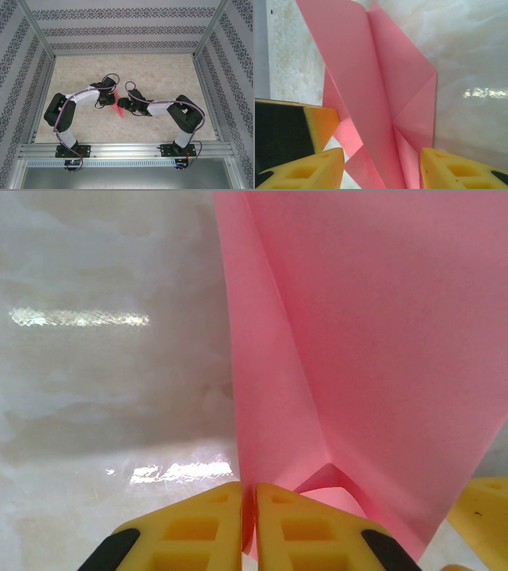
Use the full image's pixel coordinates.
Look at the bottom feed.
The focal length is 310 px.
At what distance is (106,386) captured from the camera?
0.337ft

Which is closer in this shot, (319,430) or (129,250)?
(129,250)

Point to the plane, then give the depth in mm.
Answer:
(381,350), 117 mm

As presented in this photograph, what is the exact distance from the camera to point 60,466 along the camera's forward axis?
0.351 ft

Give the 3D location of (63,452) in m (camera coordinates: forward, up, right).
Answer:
(0.106, -0.024, -0.063)

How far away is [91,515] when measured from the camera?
11.4 cm

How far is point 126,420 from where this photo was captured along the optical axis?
0.351 feet

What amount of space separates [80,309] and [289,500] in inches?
3.25

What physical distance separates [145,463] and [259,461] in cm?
4.2

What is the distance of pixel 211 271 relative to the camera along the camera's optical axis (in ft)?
0.33

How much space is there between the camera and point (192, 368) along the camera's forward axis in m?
0.11

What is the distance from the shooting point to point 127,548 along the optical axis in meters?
0.06

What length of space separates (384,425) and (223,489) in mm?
76

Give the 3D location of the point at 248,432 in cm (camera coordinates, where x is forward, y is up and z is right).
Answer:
(11.5, -1.8, 0.0)

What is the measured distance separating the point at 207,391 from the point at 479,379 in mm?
113

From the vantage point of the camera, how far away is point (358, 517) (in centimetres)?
6.9

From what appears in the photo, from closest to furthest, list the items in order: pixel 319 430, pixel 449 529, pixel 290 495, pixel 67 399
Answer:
pixel 290 495 → pixel 67 399 → pixel 319 430 → pixel 449 529

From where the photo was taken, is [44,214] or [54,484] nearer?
[44,214]
